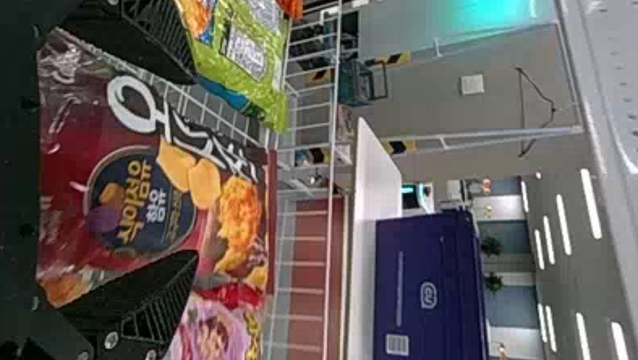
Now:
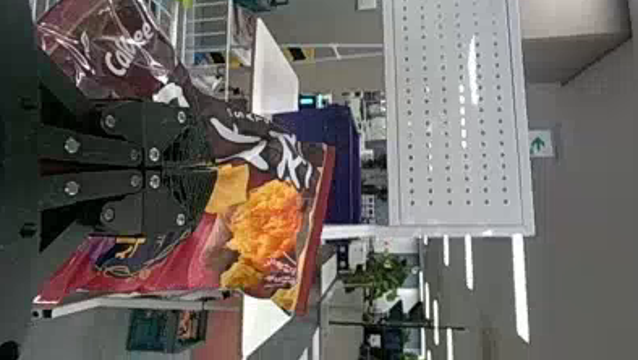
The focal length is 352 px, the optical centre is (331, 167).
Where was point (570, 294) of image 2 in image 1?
out of view
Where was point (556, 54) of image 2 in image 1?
out of view
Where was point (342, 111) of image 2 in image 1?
[462, 219]
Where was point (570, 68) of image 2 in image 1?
out of view
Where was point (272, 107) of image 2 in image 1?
[376, 212]
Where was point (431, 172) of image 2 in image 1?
out of view
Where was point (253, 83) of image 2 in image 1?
[355, 187]
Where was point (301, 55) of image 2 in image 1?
[403, 148]
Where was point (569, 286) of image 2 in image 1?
out of view
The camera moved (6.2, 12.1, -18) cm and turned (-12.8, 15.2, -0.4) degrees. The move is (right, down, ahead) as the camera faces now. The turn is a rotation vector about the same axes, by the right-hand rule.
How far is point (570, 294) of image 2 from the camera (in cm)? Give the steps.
Same point in image 1: out of view, so can't triangulate
Depth by eye ≈ 227.8 cm
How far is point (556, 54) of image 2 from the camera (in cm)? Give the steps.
Same point in image 1: out of view, so can't triangulate
Depth by eye ≈ 207.2 cm
